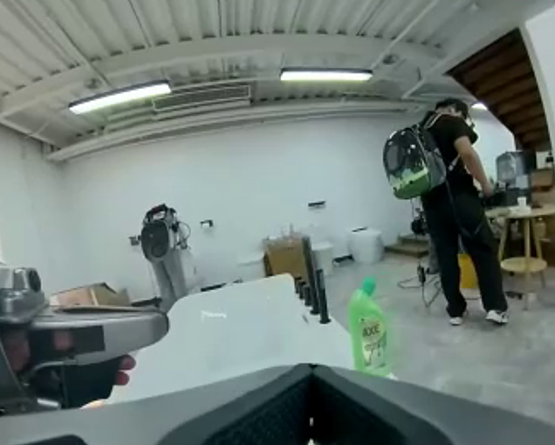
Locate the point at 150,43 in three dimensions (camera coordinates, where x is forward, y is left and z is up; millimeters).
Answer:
(2165, 1270, 1741)

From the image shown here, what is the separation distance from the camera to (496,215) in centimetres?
150.8

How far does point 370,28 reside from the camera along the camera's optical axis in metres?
2.389

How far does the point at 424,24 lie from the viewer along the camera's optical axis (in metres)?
2.247

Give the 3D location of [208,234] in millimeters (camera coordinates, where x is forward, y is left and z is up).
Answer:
(3838, 1038, -172)

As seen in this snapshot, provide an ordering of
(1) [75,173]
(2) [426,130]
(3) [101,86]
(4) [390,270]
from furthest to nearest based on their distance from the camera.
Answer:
(1) [75,173] > (4) [390,270] > (3) [101,86] > (2) [426,130]

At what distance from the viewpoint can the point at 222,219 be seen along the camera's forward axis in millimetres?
3868

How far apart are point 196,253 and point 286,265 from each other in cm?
148.9

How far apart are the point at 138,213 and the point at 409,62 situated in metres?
4.514

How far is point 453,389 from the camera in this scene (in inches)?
35.21

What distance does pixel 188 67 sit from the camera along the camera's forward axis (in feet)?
9.052

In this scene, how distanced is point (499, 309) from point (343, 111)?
3612 mm

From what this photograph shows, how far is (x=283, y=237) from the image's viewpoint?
345.0cm

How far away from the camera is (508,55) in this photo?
2.173 m

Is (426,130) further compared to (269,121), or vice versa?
(269,121)

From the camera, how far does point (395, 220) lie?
13.854 ft

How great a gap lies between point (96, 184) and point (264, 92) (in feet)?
9.538

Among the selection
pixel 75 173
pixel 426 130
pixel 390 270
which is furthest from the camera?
pixel 75 173

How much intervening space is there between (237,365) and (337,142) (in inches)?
146.50

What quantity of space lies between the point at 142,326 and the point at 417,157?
1.518 metres

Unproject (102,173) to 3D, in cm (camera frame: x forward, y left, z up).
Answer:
(361.4, 268.0, 77.5)

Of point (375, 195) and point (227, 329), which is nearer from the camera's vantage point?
point (227, 329)
